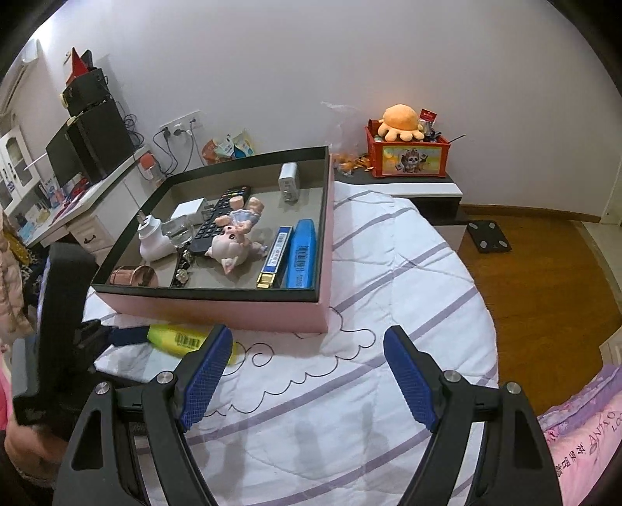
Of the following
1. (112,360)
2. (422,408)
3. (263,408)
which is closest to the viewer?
(422,408)

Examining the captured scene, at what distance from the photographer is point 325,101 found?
85.9cm

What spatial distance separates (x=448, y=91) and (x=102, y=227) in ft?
5.45

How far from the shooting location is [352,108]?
0.85 meters

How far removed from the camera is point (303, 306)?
0.16m

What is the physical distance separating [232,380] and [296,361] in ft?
0.18

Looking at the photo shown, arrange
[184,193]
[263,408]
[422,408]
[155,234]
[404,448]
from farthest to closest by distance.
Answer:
[184,193], [155,234], [263,408], [404,448], [422,408]

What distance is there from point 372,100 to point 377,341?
1.04 metres

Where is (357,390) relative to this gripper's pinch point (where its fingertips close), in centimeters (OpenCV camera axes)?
(3.6, 5.3, 2.6)

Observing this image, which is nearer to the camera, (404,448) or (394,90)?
(404,448)

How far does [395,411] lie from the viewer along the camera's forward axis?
0.452 feet

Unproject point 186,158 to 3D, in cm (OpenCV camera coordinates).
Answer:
(-64.1, -57.6, 107.0)

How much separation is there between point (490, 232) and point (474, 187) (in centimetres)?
28.2

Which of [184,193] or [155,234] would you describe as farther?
[184,193]

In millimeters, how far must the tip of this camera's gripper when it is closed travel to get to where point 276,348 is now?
73

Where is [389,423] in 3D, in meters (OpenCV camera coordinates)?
(0.057, 0.108, 0.133)

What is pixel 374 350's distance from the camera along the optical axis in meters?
0.17

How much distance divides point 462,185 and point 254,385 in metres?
1.42

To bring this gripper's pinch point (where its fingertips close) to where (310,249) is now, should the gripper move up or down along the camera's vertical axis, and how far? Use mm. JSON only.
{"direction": "up", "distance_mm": 53}

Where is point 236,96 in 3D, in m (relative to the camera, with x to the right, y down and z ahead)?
(-0.317, -0.767, 0.850)

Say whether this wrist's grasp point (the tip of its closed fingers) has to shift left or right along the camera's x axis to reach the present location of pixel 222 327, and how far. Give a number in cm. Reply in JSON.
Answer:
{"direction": "left", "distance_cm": 4.1}

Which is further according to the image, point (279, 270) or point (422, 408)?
point (279, 270)

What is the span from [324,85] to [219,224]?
93.1 centimetres

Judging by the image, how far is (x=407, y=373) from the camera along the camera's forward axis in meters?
0.09

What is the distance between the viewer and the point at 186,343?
188 mm

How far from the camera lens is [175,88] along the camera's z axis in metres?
0.79

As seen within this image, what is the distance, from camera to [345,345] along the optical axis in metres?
0.18
